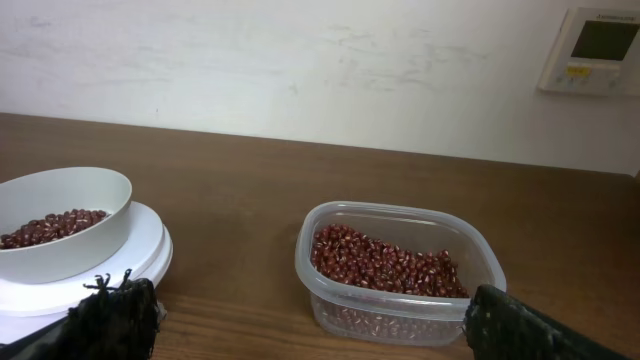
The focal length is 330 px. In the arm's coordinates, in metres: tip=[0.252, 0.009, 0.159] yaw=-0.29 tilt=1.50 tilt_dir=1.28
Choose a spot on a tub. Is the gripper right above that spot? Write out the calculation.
Tub: pixel (401, 299)
Spot straight below the gripper: below the image
Offset right in the image ≈ 0.063 m
Offset up in the image ≈ 0.088 m
Image right, in the arm's axes = (cos(yaw), sin(yaw)) = (cos(-0.29), sin(-0.29)) = (0.958, -0.286)
Image up, in the arm's axes = (-sin(yaw), cos(yaw)) = (0.286, 0.958)
Move = offset right × image right + offset up × image up = 0.063 × (0.958, -0.286) + 0.088 × (0.286, 0.958) = (0.086, 0.066) m
Goal = tip + move = (0.252, 0.009) + (0.086, 0.066) = (0.338, 0.075) m
Distance to move = √(0.086² + 0.066²) = 0.108 m
Lined up (within 0.02 m)? 0.108 ≥ 0.02, so no
